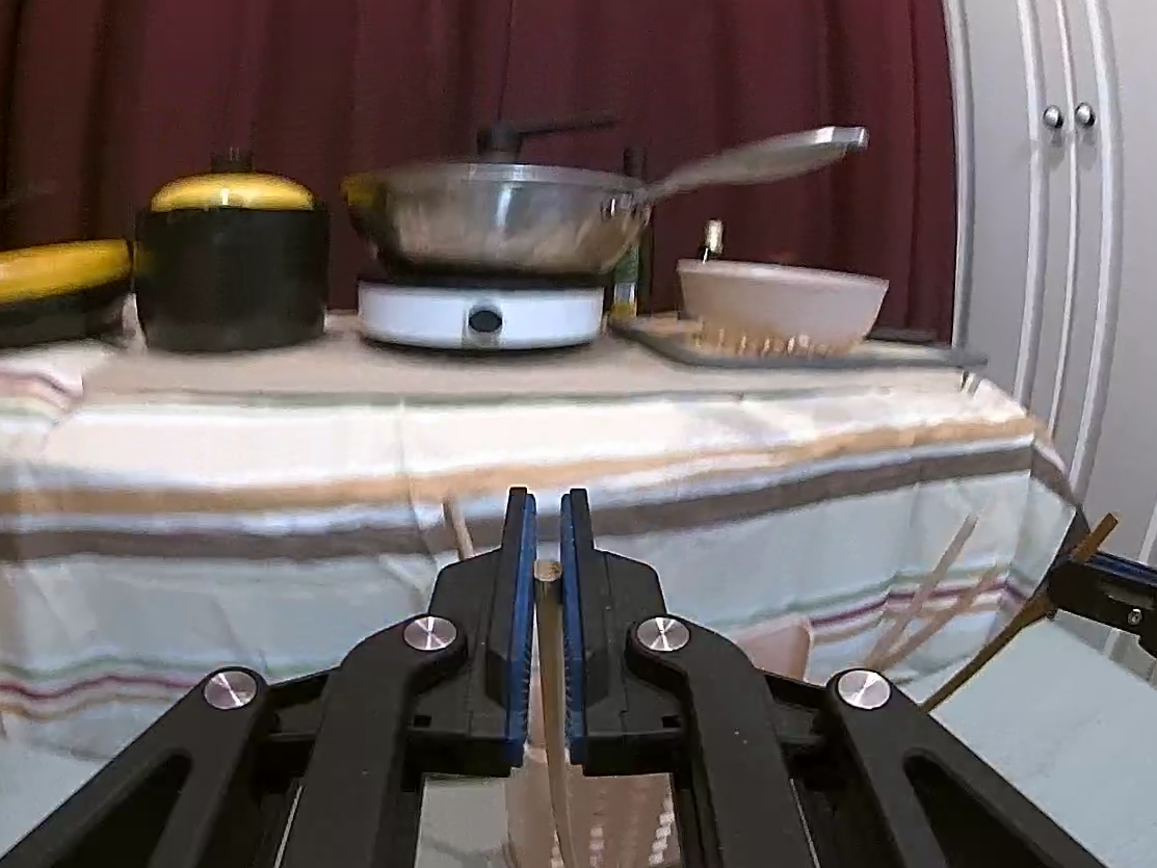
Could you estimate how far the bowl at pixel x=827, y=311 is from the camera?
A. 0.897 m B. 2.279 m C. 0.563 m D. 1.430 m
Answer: C
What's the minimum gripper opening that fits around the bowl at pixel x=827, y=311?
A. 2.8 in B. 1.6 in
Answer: A
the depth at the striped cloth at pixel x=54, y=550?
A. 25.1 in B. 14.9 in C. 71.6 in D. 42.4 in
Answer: B
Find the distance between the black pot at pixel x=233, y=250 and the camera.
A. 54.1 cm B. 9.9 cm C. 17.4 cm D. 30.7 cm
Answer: A
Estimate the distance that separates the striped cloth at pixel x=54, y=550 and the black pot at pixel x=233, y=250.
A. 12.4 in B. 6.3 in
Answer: A
